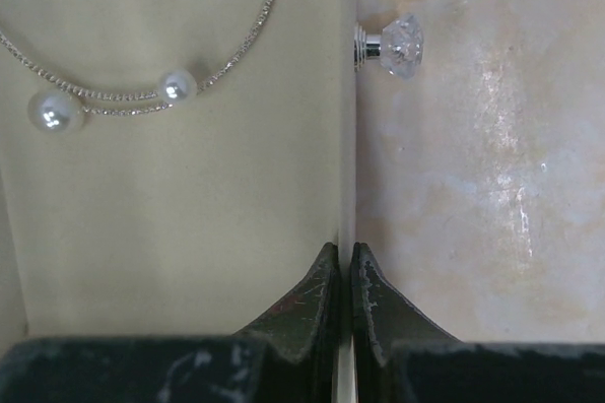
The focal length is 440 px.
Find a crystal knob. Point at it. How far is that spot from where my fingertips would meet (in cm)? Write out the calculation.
Where the fingertips would meet: pixel (349, 253), depth ≈ 14.9 cm
Crystal knob: pixel (394, 47), depth ≈ 14.4 cm
Ahead = object depth - fingertip depth = 14.4 - 14.9 = -0.5 cm
Right of the fingertips ≈ 1.5 cm
Down from the fingertips ≈ -6.8 cm
Straight-line distance = sqrt(ahead^2 + right^2 + down^2) = sqrt((-0.5)^2 + 1.5^2 + (-6.8)^2) = 7.0 cm
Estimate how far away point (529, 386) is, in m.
0.031
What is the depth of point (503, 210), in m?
0.157
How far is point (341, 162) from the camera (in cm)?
15.2
